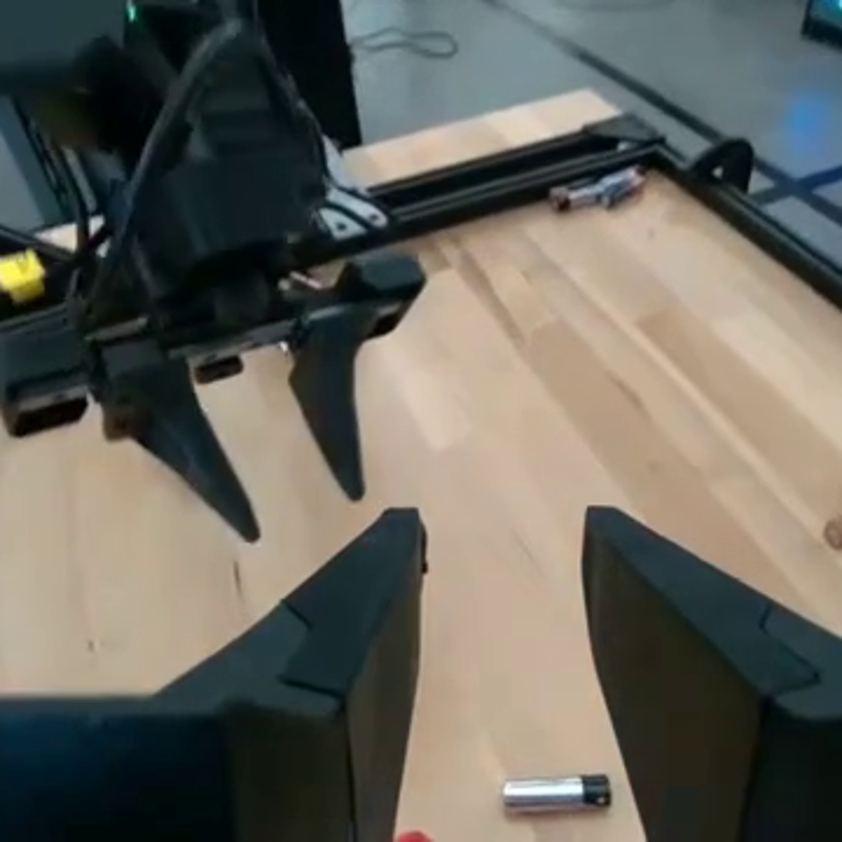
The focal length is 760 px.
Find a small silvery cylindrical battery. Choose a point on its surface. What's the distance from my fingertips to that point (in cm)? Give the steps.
Where the fingertips would meet: at (508, 545), depth ≈ 10.9 cm
Small silvery cylindrical battery: at (534, 794), depth ≈ 35.0 cm
Ahead = object depth − fingertip depth = 35.0 − 10.9 = 24.1 cm
Right of the fingertips ≈ 3.6 cm
Down from the fingertips ≈ 15.6 cm
Straight-line distance = √(ahead² + right² + down²) = √(24.1² + 3.6² + 15.6²) = 28.9 cm
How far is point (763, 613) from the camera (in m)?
0.07
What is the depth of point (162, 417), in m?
0.29
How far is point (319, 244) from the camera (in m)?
0.67
